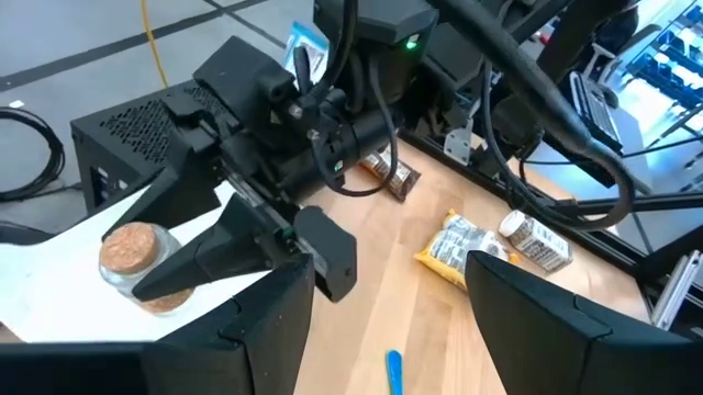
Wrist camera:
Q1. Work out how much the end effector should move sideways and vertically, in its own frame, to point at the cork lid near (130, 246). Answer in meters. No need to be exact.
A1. left: 0.13m / down: 0.03m

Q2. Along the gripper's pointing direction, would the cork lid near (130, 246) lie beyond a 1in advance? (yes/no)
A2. yes

